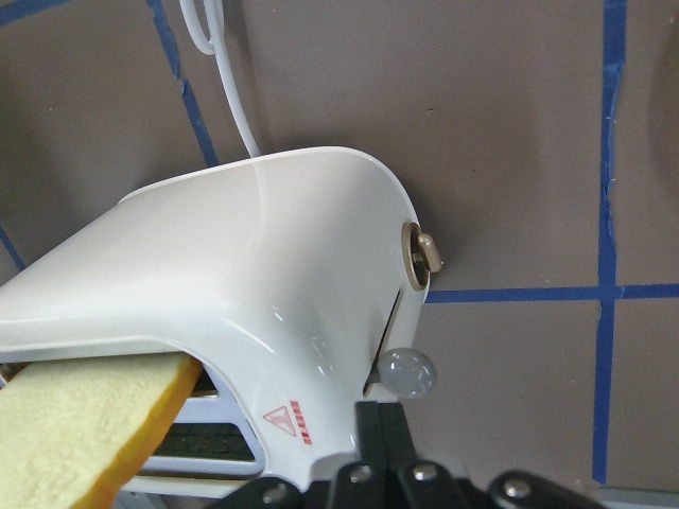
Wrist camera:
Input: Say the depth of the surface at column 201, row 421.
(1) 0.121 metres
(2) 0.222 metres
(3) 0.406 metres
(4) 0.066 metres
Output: 2
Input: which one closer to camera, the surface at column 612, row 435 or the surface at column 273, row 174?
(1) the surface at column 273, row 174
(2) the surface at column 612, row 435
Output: 1
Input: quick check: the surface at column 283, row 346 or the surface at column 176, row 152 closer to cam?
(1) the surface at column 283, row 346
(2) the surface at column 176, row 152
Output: 1
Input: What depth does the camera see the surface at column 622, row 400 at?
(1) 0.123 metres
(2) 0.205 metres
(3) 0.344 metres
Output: 3
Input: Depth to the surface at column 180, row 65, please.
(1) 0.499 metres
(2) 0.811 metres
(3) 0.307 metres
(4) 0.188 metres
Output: 3
